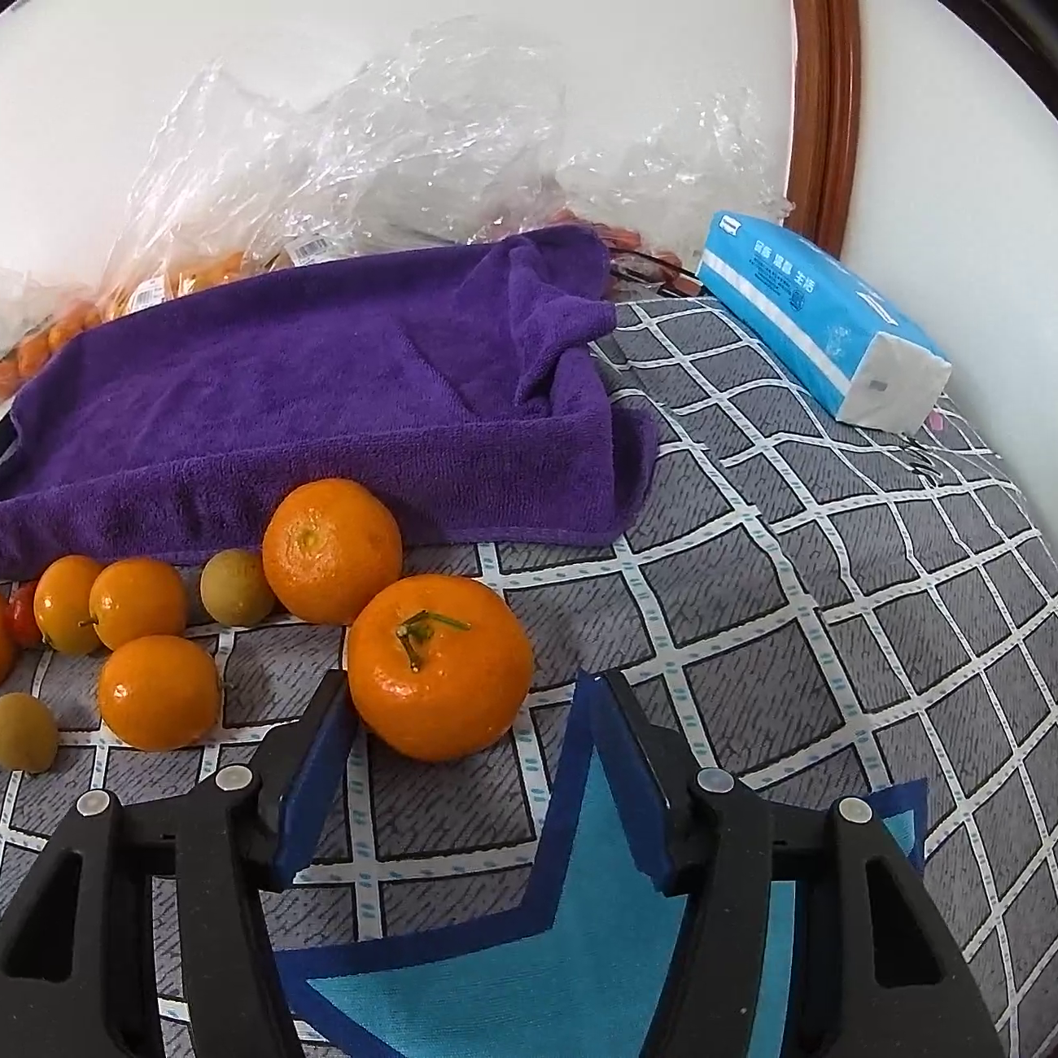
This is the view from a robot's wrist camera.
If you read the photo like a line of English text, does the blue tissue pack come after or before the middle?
after
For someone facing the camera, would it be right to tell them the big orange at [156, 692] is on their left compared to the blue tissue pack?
no
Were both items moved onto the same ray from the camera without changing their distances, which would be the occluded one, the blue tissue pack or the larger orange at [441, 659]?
the blue tissue pack
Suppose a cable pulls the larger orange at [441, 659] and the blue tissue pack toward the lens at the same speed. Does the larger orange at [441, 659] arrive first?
yes
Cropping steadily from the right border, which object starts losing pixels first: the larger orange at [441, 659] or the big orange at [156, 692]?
the larger orange
